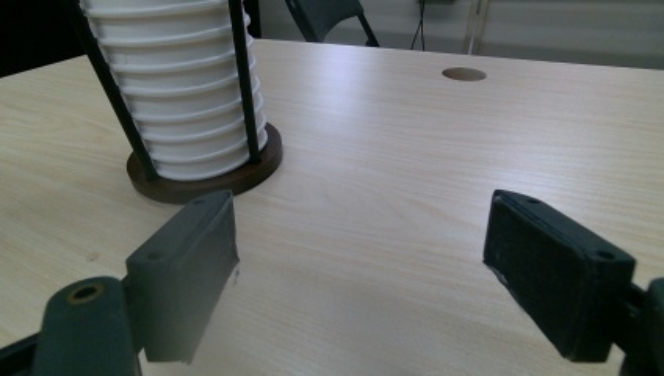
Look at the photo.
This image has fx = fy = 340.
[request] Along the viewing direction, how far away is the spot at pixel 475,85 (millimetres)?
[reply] Its depth is about 360 mm.
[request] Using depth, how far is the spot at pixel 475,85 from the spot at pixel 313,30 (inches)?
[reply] Close to 18.7 in.
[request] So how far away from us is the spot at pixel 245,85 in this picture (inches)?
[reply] The camera is 7.6 in from the spot at pixel 245,85.
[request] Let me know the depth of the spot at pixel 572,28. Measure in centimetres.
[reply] I'd estimate 128.8 cm.
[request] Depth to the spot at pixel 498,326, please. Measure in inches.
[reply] Looks like 5.4 in.
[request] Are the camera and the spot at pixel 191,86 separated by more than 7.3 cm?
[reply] yes
